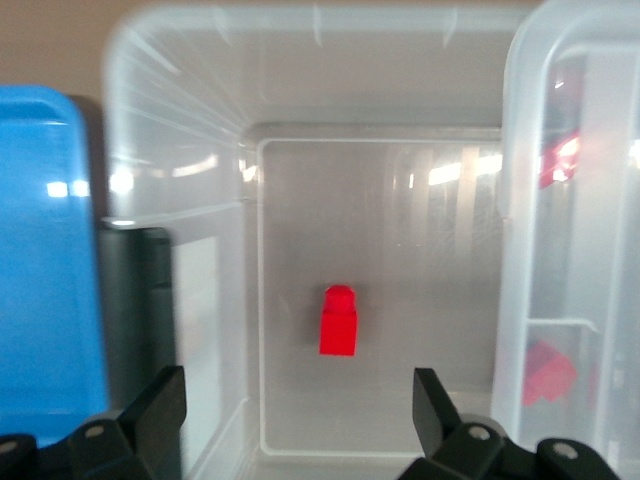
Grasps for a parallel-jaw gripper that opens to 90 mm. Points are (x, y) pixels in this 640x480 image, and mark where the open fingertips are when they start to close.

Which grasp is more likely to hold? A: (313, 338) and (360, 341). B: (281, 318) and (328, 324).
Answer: A

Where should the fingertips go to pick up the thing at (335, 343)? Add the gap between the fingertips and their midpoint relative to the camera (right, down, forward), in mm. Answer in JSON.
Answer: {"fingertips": [[310, 312], [365, 314]], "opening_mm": 50, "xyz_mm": [14, 63, 355]}

